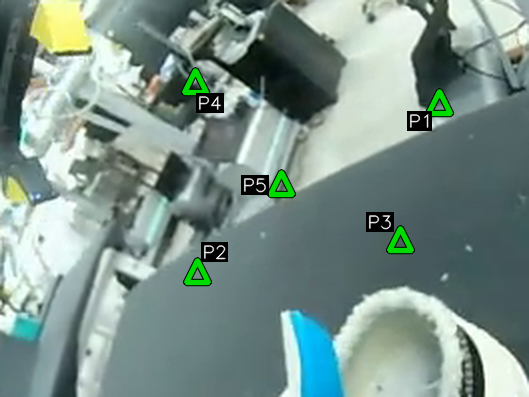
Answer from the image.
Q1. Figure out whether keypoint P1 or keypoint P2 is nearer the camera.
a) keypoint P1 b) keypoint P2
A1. b

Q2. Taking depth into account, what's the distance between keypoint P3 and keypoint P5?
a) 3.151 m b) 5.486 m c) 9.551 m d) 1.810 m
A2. d

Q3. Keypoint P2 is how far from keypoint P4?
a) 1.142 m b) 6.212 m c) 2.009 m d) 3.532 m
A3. c

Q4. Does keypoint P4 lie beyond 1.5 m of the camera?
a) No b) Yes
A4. b

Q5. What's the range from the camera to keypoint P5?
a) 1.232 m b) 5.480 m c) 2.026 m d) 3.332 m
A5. c

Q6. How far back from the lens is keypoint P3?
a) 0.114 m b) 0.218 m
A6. b

